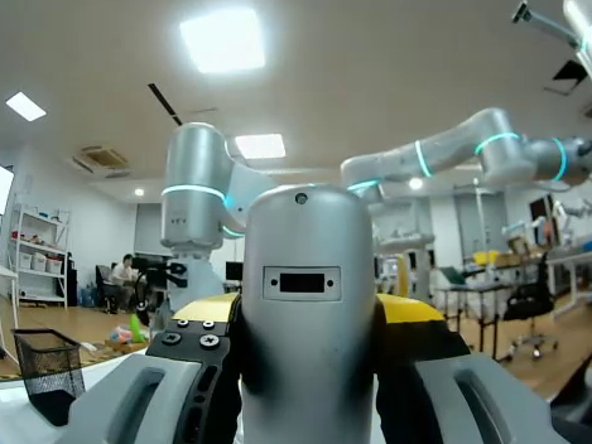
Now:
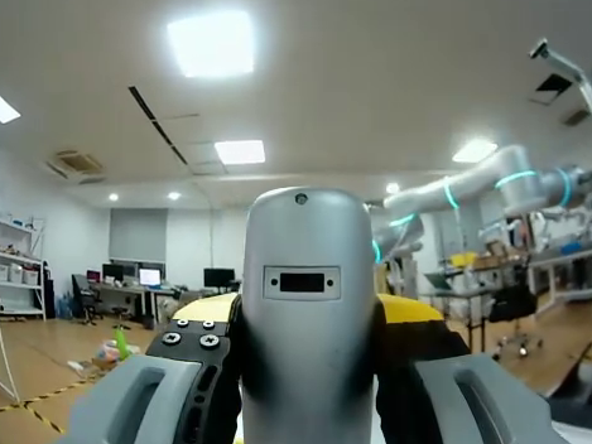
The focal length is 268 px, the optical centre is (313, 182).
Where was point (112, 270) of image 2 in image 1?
[137, 263]
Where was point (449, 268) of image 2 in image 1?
[472, 266]
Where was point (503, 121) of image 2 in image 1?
[522, 113]
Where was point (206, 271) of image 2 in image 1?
[228, 265]
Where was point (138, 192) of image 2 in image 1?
[162, 187]
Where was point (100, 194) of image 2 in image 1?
[125, 189]
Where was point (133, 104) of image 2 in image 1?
[153, 100]
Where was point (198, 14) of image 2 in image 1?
[208, 13]
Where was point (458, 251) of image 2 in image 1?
[481, 249]
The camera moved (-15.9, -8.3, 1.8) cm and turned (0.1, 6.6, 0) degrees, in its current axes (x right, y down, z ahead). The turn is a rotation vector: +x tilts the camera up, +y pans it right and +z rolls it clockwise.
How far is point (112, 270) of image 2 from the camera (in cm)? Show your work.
Match in image 1: (137, 263)
Lens distortion: too large to triangulate
Depth by eye ≈ 414.1 cm
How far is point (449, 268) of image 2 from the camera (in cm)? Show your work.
Match in image 1: (472, 266)
Lens distortion: too large to triangulate
Depth by eye ≈ 448.9 cm
